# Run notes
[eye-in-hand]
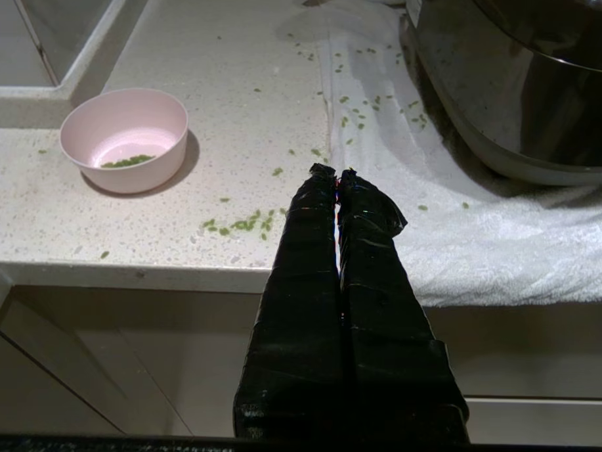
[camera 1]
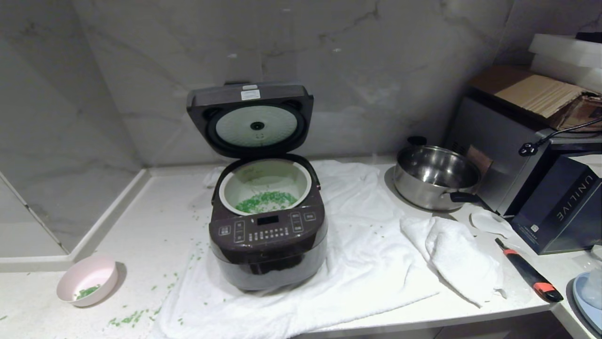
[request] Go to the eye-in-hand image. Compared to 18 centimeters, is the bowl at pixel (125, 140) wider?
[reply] No
